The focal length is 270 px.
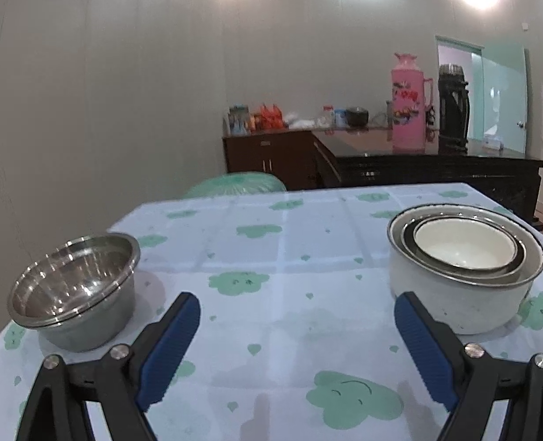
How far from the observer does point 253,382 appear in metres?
0.17

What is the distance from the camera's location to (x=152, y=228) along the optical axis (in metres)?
0.47

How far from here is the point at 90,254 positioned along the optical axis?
0.30m

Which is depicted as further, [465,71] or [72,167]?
[465,71]

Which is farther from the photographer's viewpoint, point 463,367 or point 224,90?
point 224,90

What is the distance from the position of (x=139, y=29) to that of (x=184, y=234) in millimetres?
1169

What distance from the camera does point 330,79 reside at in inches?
101.46

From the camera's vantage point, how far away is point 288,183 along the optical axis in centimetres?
268.3

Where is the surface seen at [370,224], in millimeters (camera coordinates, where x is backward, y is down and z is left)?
(-387, 6, -149)

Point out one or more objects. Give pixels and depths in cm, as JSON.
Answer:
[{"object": "table", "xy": [295, 238], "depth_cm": 37.6}]

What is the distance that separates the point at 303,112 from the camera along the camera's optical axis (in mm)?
2729

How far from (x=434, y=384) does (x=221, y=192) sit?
3.799ft

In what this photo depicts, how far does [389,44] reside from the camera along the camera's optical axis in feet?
7.73

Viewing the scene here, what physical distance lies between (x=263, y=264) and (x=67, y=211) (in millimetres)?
686

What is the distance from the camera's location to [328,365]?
17.9cm

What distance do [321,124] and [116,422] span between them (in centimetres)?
291.1

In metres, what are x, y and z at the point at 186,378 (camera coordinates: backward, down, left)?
(-0.177, 0.122, 0.069)

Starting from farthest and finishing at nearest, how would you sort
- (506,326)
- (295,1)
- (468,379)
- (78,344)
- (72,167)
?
(295,1) → (72,167) → (78,344) → (506,326) → (468,379)
